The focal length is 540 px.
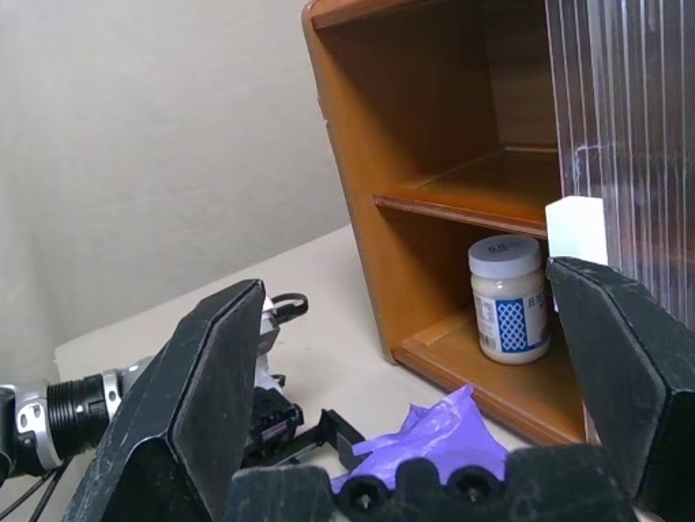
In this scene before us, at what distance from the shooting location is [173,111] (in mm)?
709

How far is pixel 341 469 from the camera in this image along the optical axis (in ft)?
1.079

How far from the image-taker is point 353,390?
1.345 feet

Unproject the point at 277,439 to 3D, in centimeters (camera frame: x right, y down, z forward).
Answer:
(-4.4, 11.3, 34.2)

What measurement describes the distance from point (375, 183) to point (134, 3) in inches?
18.44

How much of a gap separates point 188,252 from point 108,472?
72.5 centimetres

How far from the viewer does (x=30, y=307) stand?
673 millimetres

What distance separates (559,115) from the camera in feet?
0.800

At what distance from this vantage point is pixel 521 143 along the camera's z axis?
0.442 meters

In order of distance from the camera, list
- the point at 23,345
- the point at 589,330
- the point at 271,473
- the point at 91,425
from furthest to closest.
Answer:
the point at 23,345 > the point at 91,425 > the point at 589,330 > the point at 271,473

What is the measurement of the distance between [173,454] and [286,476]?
0.052 ft

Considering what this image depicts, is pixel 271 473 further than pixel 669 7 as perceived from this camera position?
No

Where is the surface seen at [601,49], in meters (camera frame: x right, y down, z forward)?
(0.106, -0.088, 0.220)

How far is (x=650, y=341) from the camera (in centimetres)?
7.4

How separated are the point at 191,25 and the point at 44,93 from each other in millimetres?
203

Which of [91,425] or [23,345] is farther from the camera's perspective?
[23,345]

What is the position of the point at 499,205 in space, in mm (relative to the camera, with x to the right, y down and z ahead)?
(90, -33, 316)

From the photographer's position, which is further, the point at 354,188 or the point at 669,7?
the point at 354,188

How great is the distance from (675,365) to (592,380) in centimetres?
1.8

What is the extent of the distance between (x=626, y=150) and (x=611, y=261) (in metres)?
0.052

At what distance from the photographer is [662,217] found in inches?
9.19

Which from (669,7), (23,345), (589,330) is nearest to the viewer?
(589,330)

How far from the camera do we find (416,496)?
0.062 metres
